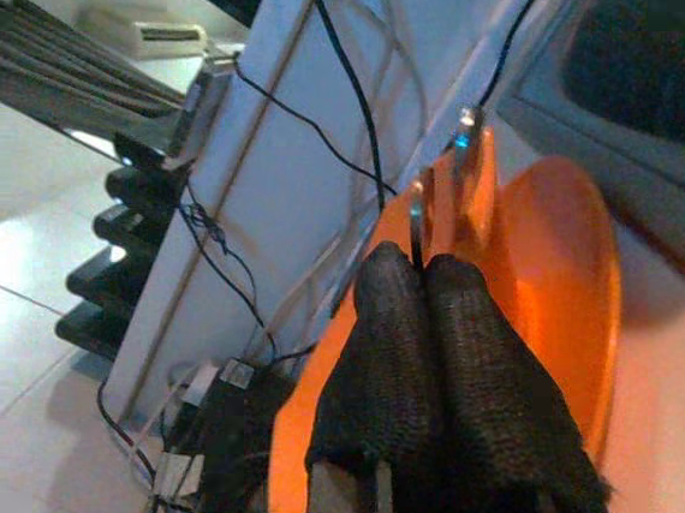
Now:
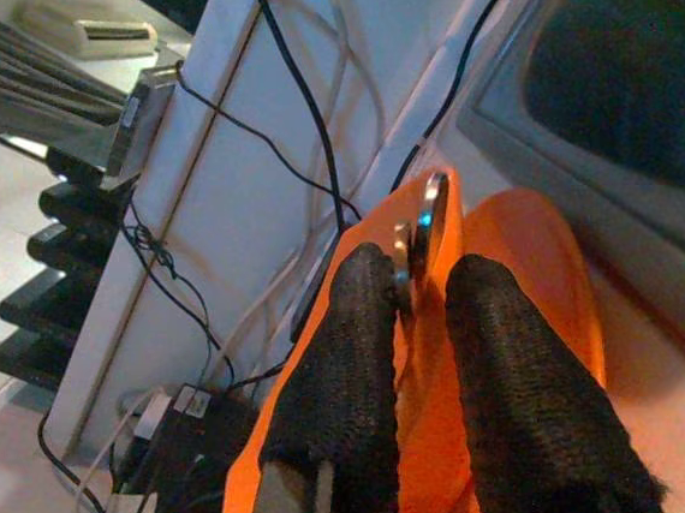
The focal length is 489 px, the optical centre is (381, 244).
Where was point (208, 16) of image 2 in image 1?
[264, 9]
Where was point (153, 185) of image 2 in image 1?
[209, 167]
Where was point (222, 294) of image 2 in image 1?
[268, 273]
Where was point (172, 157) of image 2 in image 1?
[227, 141]
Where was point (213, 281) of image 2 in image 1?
[260, 260]
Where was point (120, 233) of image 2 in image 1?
[177, 212]
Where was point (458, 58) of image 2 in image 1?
[500, 48]
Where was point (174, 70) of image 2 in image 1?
[231, 60]
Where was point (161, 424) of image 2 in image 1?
[208, 393]
